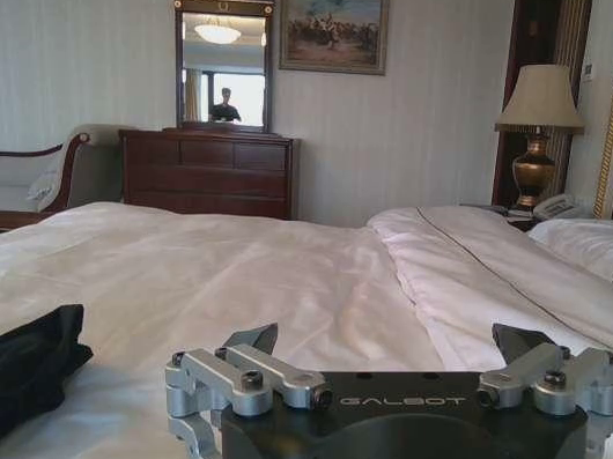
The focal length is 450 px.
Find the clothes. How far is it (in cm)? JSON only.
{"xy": [35, 365], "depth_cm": 46.9}
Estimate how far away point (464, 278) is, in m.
0.798
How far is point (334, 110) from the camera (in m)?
3.501
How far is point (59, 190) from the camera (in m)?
2.801
